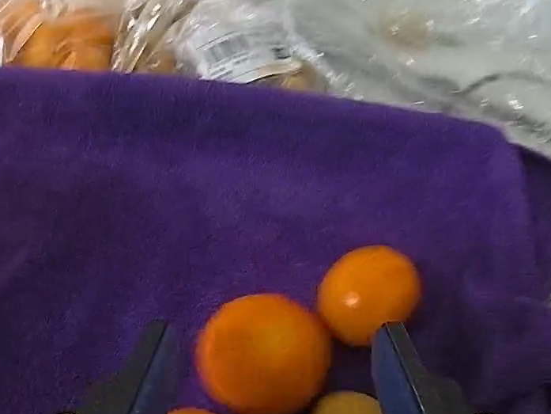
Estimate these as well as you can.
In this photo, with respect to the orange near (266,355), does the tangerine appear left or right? right
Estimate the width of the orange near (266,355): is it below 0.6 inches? no
